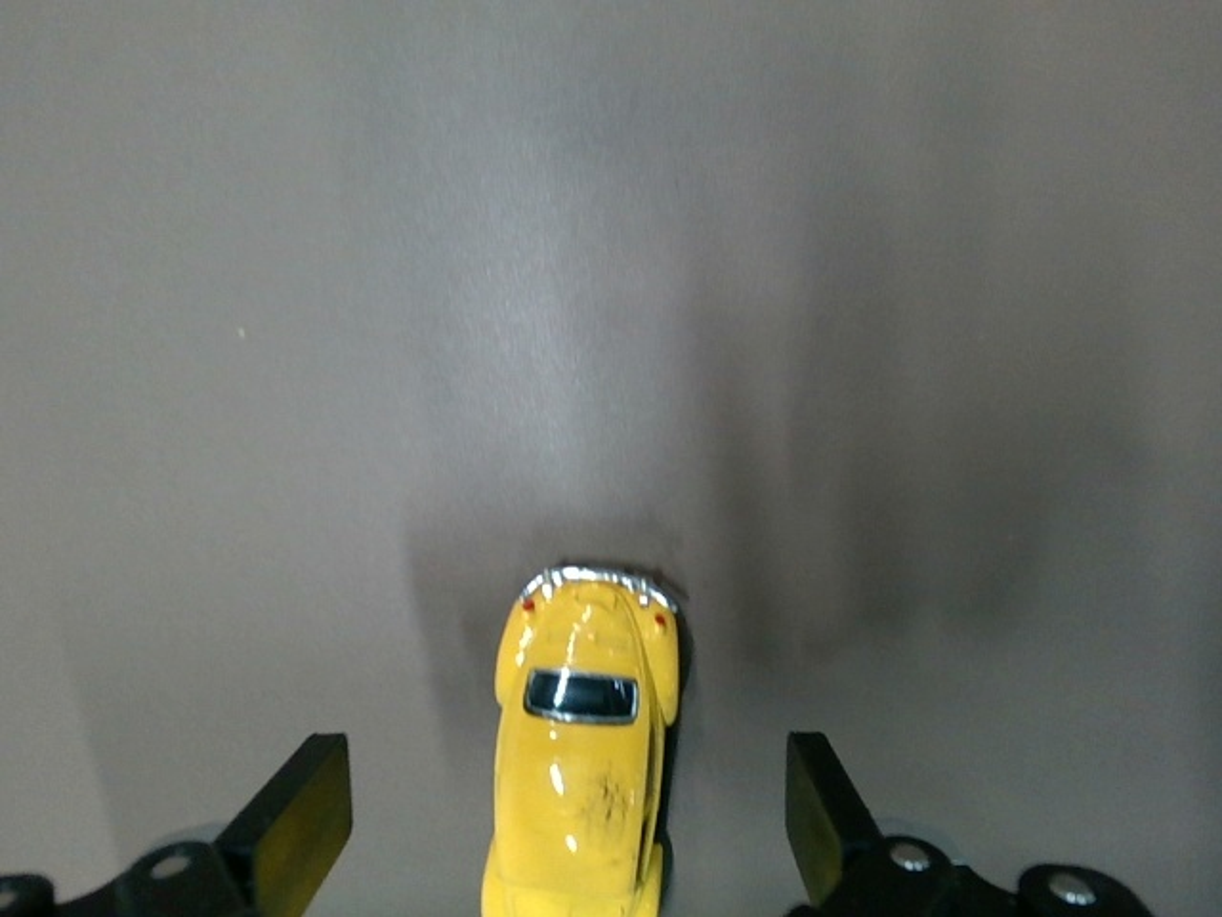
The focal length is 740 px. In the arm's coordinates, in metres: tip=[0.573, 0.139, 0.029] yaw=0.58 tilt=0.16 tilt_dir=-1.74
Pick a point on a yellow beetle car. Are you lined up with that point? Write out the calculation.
Yellow beetle car: pixel (587, 660)
Going straight down, the gripper lands at: (570, 746)
Gap right in the picture ≈ 0.003 m
Gap up in the picture ≈ 0.018 m
Picture right, in the arm's axes = (cos(yaw), sin(yaw)) = (cos(0.58), sin(0.58)) = (0.836, 0.548)
Picture up, in the arm's axes = (-sin(yaw), cos(yaw)) = (-0.548, 0.836)
Move = gap right · picture right + gap up · picture up = 0.003 · (0.836, 0.548) + 0.018 · (-0.548, 0.836) = (-0.007, 0.017) m
Target = tip + move = (0.573, 0.139) + (-0.007, 0.017) = (0.566, 0.156) m
Length of the move = √((-0.007)² + 0.017²) = 0.018 m
Lined up (within 0.02 m)? 0.018 < 0.02, so yes
